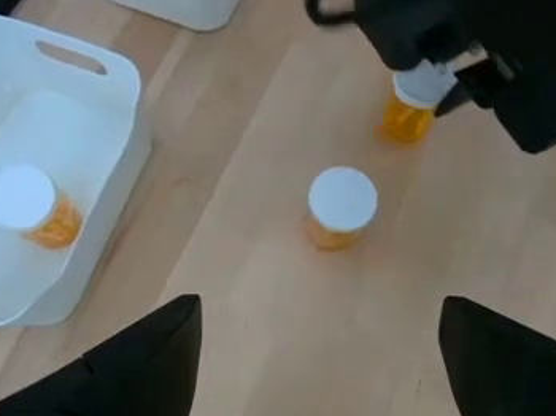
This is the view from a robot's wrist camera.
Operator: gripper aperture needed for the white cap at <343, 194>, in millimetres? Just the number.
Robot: 47
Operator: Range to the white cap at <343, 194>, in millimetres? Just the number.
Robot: 350
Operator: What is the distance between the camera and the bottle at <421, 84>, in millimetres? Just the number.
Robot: 362
